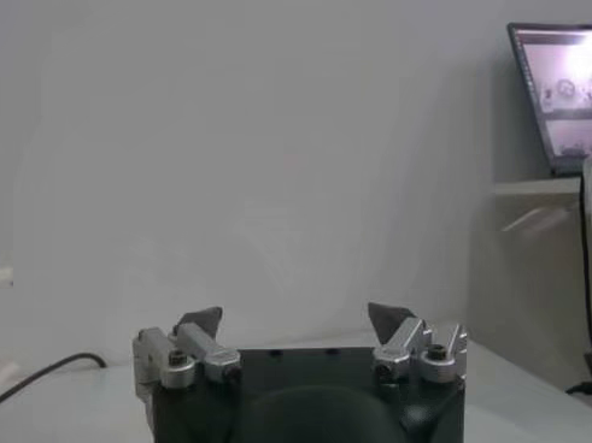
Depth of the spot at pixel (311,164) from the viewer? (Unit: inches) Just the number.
23.2
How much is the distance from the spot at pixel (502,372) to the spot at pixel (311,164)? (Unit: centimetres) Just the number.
36.4
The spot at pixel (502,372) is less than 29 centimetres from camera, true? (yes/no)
No
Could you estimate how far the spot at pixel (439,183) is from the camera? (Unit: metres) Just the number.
0.639
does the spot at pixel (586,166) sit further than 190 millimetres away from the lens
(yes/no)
Yes
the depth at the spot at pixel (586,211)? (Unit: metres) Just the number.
0.451
